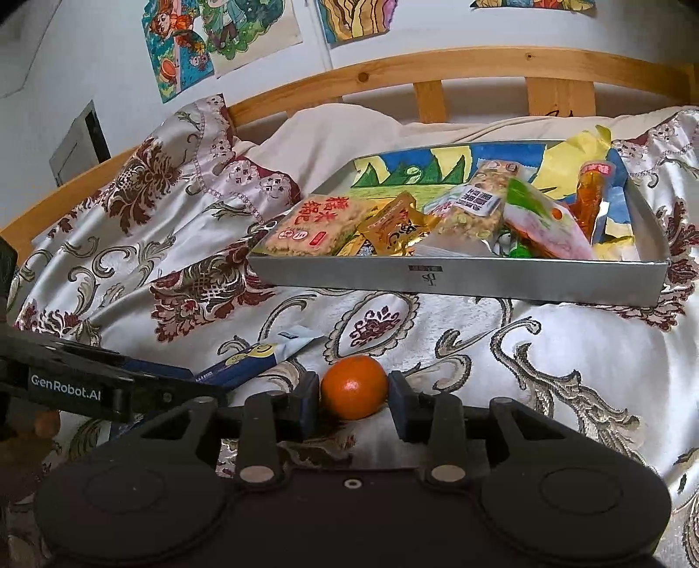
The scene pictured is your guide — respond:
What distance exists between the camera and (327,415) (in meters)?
0.140

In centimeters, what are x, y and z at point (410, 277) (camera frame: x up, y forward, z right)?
(1.8, 22.9, 4.1)

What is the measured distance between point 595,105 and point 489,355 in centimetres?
50.5

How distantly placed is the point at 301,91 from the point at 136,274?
1.485 feet

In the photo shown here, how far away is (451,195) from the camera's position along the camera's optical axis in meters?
0.298

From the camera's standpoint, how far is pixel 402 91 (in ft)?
1.555

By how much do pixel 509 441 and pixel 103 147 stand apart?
150.2cm

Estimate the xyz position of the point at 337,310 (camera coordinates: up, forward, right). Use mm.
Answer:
(-6, 257, -13)

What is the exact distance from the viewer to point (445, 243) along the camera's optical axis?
8.16 inches

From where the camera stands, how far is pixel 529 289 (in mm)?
187

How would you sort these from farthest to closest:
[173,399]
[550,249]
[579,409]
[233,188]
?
1. [233,188]
2. [550,249]
3. [173,399]
4. [579,409]

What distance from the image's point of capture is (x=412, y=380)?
16.5 cm

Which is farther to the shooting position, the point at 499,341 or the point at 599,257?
the point at 599,257

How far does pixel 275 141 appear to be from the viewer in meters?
0.487

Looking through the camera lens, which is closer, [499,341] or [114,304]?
[499,341]

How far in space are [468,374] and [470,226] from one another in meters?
0.101

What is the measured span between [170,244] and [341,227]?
0.689ft

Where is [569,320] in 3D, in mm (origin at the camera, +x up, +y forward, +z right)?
(-10, 155, 122)

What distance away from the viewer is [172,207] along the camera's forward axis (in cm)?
45.4

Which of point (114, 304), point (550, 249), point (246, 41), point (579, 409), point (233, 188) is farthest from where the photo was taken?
point (246, 41)

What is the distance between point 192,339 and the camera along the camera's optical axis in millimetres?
272

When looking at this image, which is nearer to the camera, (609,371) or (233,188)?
(609,371)

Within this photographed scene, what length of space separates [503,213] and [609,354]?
4.67 inches
